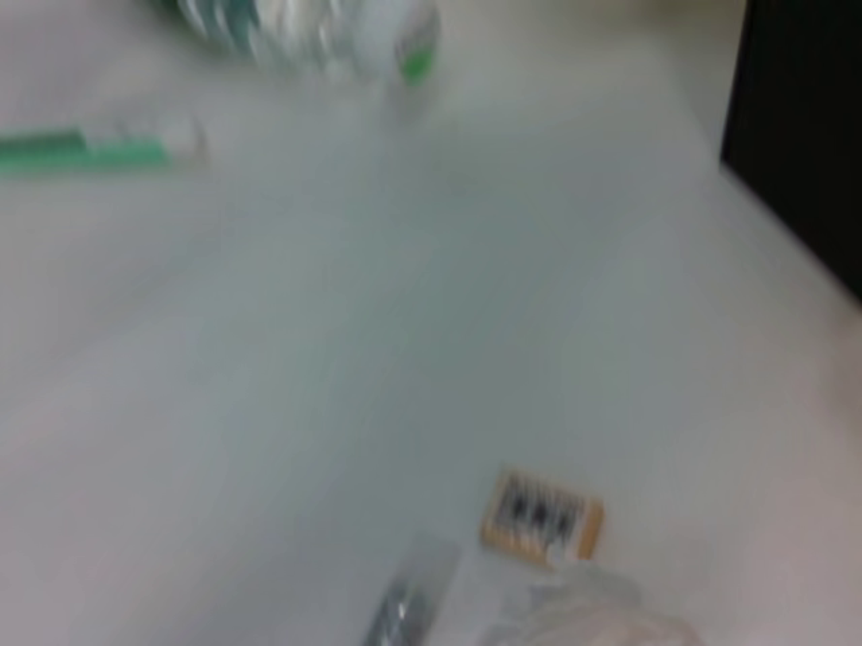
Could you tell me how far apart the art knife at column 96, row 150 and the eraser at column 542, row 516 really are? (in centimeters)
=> around 22.9 cm
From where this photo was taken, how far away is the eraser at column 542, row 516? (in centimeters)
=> around 24.2 cm
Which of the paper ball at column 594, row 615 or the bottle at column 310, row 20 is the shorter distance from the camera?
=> the paper ball
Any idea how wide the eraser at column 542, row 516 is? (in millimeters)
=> around 33 mm
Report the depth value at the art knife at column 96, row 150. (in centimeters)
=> around 33.1 cm
